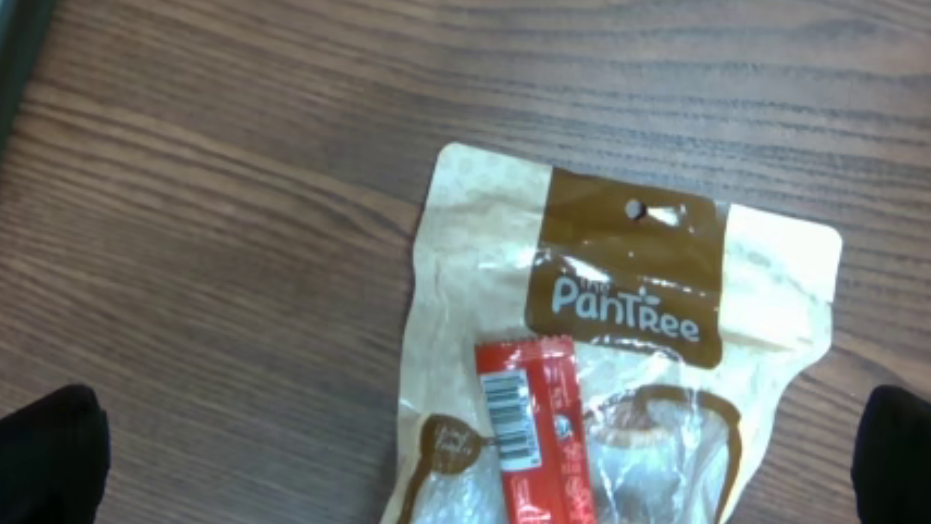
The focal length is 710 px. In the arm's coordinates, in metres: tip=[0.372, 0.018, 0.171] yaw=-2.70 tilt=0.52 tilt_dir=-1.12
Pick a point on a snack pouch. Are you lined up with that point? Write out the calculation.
Snack pouch: pixel (681, 281)
Where the gripper would land: (470, 301)
Error right in the picture ≈ 0.077 m
Error up in the picture ≈ 0.008 m
Picture right, in the arm's axes = (cos(yaw), sin(yaw)) = (cos(-2.70), sin(-2.70)) = (-0.904, -0.427)
Picture up, in the arm's axes = (-sin(yaw), cos(yaw)) = (0.427, -0.904)
Move = error right × picture right + error up × picture up = 0.077 × (-0.904, -0.427) + 0.008 × (0.427, -0.904) = (-0.066, -0.040) m
Goal = tip + move = (0.372, 0.018) + (-0.066, -0.040) = (0.306, -0.022) m
Distance to move = √((-0.066)² + (-0.040)²) = 0.077 m
Lined up (within 0.02 m)? 0.077 ≥ 0.02, so no
